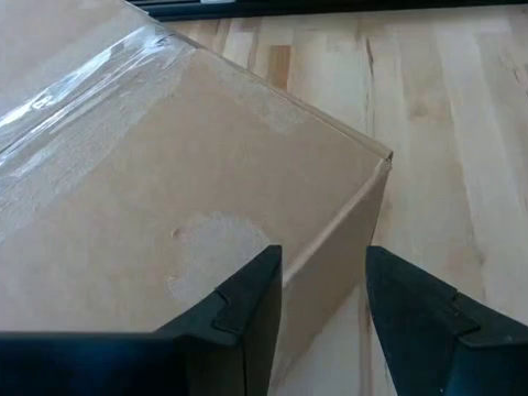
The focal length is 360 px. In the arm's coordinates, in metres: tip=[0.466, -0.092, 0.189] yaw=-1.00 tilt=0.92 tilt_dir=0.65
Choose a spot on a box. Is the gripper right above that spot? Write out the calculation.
Box: at (131, 164)
Where the gripper would land: (328, 360)
Offset right in the image ≈ -0.087 m
Offset up in the image ≈ 0.061 m
Image right, in the arm's axes = (cos(yaw), sin(yaw)) = (cos(-1.00), sin(-1.00)) = (0.540, -0.841)
Image up, in the arm's axes = (-sin(yaw), cos(yaw)) = (0.841, 0.540)
Move = offset right * image right + offset up * image up = -0.087 * (0.540, -0.841) + 0.061 * (0.841, 0.540) = (0.004, 0.106) m
Target = tip + move = (0.466, -0.092) + (0.004, 0.106) = (0.470, 0.014) m
Length of the move = sqrt(0.004^2 + 0.106^2) = 0.106 m
Lined up (within 0.02 m)? 0.106 >= 0.02, so no
